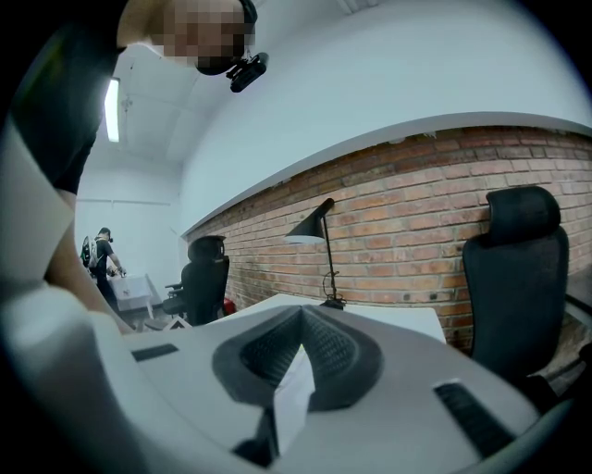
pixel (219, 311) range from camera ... 84.9 centimeters
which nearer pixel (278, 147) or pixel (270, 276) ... pixel (278, 147)
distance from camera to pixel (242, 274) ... 113.8 centimeters
